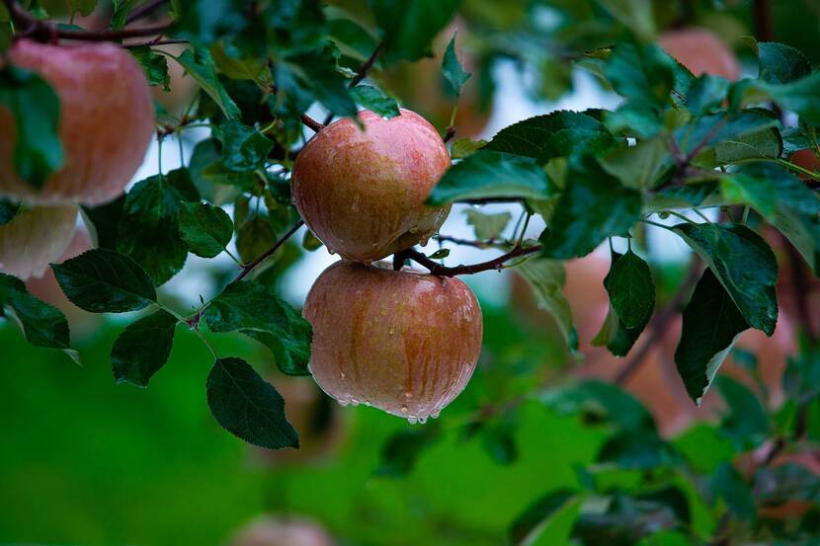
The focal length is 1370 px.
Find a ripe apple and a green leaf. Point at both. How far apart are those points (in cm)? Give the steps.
Ripe apple: pixel (392, 338), depth ≈ 60.1 cm
Green leaf: pixel (706, 334), depth ≈ 60.5 cm
Gap in the image plane ≈ 13.9 cm
Depth gap = 60.5 - 60.1 = 0.4 cm
Straight-line distance = √(gap in the image plane² + depth gap²) = √(13.9² + 0.4²) = 13.9 cm
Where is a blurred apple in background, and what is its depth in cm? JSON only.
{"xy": [700, 52], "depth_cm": 113.8}
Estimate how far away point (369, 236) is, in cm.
58.0
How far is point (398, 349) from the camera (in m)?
0.601
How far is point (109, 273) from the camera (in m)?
0.591
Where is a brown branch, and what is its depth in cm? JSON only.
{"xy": [468, 268], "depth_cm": 60.4}
